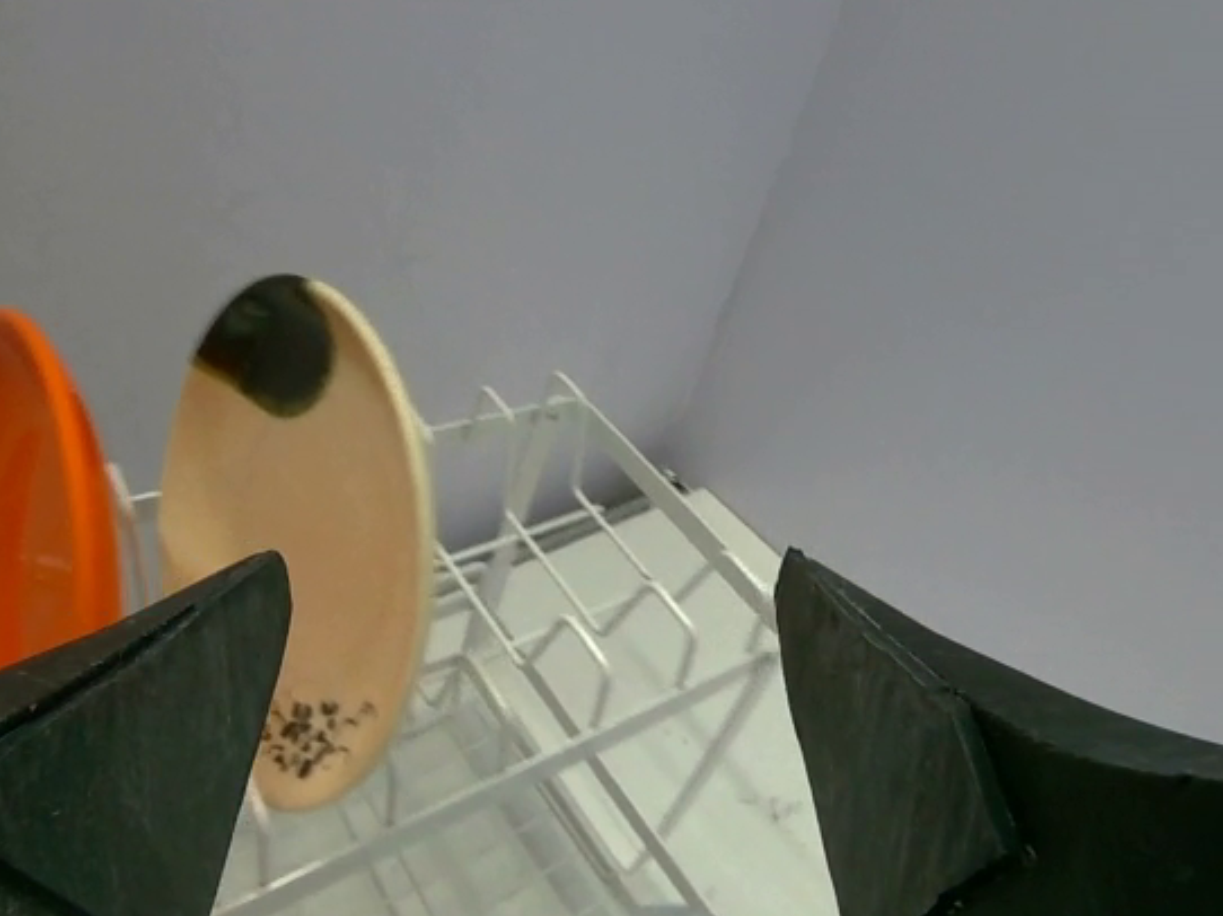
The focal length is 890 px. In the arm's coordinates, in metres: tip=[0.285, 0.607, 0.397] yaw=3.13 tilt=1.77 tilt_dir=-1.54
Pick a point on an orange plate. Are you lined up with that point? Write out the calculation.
Orange plate: at (1, 506)
Where the gripper would land if it went straight down: below the picture
Error right in the picture ≈ -0.139 m
Error up in the picture ≈ 0.080 m
Picture right, in the arm's axes = (cos(yaw), sin(yaw)) = (cos(3.13), sin(3.13)) = (-1.000, 0.012)
Picture up, in the arm's axes = (-sin(yaw), cos(yaw)) = (-0.012, -1.000)
Move = error right · picture right + error up · picture up = -0.139 · (-1.000, 0.012) + 0.080 · (-0.012, -1.000) = (0.138, -0.082) m
New position = tip + move = (0.285, 0.607) + (0.138, -0.082) = (0.423, 0.525) m
Length of the move = √(0.138² + (-0.082)²) = 0.161 m
Lined up (within 0.02 m)? 0.161 ≥ 0.02, so no
